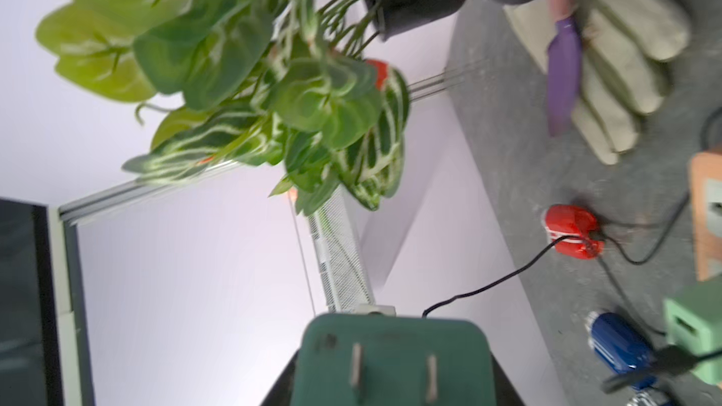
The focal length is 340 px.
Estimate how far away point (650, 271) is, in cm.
30.7
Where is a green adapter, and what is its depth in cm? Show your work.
Location: (392, 400)
Edge pixels: (292, 390), (496, 404)
Size in pixels = √((496 − 292)² + (404 − 390)²) = 204 px
Actual size ≈ 3.8 cm
Distance = focal length × actual size / size in pixels = 340 × 3.8 / 204 = 6.3 cm
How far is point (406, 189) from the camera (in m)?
0.799
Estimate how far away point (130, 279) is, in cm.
79.3
